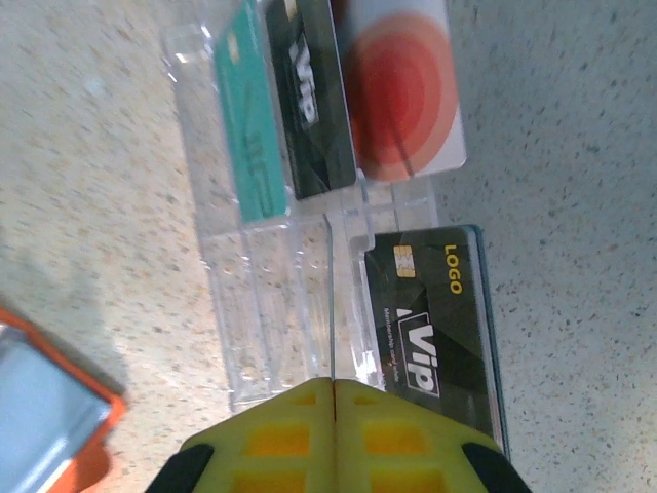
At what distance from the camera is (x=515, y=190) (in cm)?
23.2

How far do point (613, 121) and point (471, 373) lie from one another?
0.20 meters

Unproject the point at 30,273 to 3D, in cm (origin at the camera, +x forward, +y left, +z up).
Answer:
(22.3, 16.8, -1.3)

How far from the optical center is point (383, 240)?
0.482ft

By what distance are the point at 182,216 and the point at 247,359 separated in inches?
3.54

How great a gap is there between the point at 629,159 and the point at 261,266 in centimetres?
22.4

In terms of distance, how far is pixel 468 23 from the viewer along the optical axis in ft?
0.73

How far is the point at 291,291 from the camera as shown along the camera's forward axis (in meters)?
0.23

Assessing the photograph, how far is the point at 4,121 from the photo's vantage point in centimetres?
21.6

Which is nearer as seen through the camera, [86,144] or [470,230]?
[470,230]

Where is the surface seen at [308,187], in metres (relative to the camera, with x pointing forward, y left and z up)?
(0.156, 0.008, 0.024)

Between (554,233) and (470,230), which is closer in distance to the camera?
(470,230)

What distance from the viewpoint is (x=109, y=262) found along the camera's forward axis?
0.736 feet

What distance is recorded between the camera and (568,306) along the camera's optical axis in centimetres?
23.8

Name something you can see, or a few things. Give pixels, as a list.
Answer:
- clear tray (257, 308)

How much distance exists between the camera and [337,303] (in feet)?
0.76

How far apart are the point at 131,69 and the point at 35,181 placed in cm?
8.2
